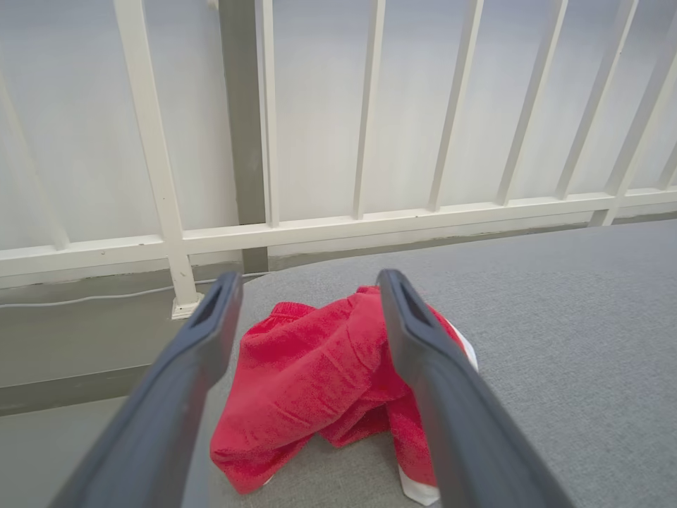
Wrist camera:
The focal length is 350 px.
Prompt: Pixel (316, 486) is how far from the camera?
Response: Looks like 20.8 centimeters.

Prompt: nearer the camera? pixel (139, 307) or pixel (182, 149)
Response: It's pixel (139, 307).

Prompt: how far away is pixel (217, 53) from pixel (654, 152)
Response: It's about 118.3 centimeters.

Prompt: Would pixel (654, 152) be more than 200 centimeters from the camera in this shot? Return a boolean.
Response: False

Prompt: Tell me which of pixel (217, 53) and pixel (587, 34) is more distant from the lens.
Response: I think pixel (587, 34).

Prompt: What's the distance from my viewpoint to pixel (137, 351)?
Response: 61.3 centimeters, roughly.

